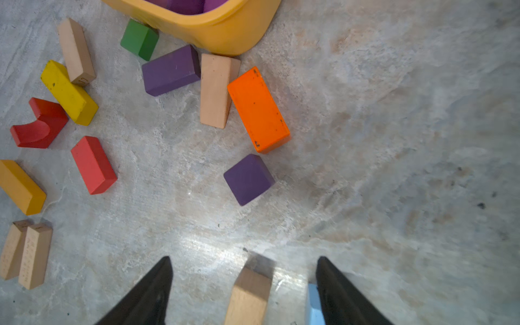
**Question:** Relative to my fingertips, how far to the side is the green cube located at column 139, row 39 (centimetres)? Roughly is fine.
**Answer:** 12cm to the left.

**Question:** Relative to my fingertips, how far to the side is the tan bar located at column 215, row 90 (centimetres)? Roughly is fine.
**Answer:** 3cm to the left.

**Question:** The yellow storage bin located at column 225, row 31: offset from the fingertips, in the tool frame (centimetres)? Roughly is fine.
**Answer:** 2cm to the left, then 11cm up, then 10cm forward.

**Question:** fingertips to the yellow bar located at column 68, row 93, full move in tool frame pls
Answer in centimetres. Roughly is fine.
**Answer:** 23cm to the left, then 6cm up, then 17cm forward.

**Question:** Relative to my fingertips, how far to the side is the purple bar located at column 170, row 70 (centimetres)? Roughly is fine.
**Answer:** 8cm to the left.

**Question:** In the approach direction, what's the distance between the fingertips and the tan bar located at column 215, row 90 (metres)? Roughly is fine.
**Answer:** 0.12m.

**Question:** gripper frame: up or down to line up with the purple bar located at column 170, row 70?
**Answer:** Up.

